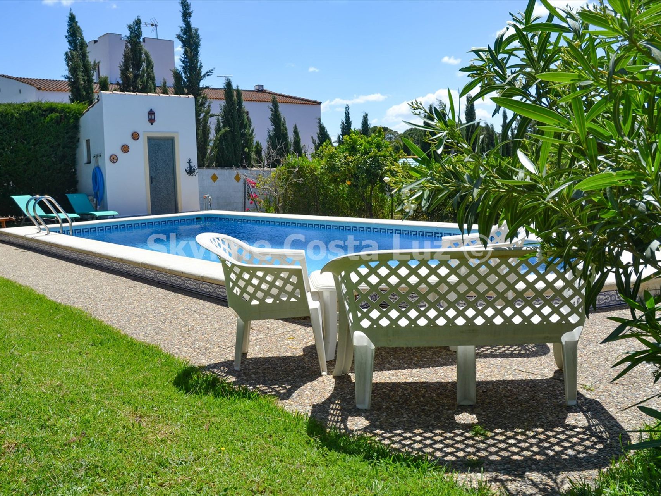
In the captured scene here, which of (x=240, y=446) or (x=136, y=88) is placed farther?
(x=136, y=88)

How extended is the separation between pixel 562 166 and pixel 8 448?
8.79 ft

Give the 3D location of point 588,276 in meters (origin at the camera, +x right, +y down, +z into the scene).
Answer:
(0.86, 0.10, 1.94)

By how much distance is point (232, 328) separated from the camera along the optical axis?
4751mm

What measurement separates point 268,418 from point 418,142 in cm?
1904

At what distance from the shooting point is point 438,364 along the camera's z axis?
12.7ft

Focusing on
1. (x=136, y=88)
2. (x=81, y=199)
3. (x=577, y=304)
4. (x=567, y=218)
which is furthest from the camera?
(x=136, y=88)

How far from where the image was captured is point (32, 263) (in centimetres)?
843

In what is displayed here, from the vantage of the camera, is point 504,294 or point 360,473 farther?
point 504,294

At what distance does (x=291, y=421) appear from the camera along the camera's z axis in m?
2.83

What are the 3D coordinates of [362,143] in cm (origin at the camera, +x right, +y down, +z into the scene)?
(71, -234, 1299)

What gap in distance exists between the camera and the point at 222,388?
3293mm

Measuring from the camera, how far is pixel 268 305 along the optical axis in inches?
142

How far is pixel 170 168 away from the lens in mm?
17037

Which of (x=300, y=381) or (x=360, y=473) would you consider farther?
(x=300, y=381)

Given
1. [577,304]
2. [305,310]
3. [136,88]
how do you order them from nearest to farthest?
[577,304]
[305,310]
[136,88]

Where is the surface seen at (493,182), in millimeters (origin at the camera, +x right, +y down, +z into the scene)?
(590, -237, 2096)

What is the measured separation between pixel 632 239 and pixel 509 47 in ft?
2.70

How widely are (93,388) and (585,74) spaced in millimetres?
2876

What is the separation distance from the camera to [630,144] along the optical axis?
164 centimetres

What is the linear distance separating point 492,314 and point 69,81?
20.4 metres

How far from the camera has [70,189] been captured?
16.9 metres

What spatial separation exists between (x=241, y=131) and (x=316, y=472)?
2174cm
